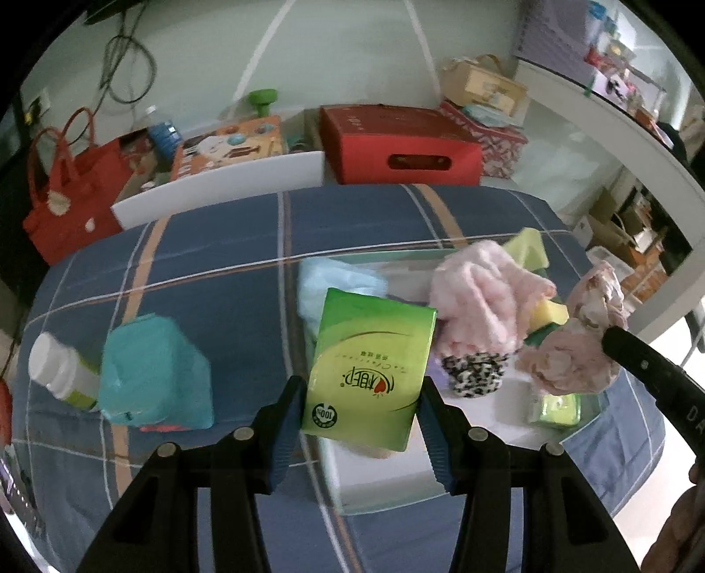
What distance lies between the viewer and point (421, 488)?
187 mm

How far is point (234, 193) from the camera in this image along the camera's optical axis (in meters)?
0.388

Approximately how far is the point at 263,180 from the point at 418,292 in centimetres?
31.2

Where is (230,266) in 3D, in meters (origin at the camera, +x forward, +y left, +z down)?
(0.293, 0.150, -0.052)

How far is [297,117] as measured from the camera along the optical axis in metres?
0.550

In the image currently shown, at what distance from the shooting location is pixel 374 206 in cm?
36.9

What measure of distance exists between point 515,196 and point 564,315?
34.5cm

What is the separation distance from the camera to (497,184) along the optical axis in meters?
0.610

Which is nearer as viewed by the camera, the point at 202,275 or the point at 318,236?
the point at 202,275

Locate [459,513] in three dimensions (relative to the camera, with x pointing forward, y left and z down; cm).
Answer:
(17.3, -8.8, 17.5)

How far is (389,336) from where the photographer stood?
0.351 ft

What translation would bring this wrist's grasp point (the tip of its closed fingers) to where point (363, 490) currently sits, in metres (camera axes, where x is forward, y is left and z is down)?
(0.054, -0.005, 0.111)

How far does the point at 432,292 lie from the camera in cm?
23.7

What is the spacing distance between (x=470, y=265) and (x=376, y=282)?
8.6cm

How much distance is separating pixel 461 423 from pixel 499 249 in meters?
0.231

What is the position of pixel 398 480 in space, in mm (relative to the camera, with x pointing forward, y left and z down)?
(190, -34, 140)

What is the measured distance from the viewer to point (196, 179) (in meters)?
0.347

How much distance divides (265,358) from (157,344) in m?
0.106

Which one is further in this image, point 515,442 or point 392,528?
point 515,442

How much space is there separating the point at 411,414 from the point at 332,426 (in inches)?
1.28

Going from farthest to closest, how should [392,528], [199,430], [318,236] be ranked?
[318,236] → [199,430] → [392,528]

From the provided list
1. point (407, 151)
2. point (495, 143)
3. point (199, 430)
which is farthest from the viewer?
point (495, 143)

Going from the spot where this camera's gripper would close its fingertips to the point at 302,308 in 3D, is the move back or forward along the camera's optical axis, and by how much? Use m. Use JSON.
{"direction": "forward", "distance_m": 0.089}

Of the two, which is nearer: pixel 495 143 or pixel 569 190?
pixel 495 143

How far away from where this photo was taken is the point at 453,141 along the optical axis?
1.532 feet

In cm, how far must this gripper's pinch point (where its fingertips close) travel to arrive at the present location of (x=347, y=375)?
2.7

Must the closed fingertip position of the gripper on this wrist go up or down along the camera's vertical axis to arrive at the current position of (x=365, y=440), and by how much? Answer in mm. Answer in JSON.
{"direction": "down", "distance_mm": 19}
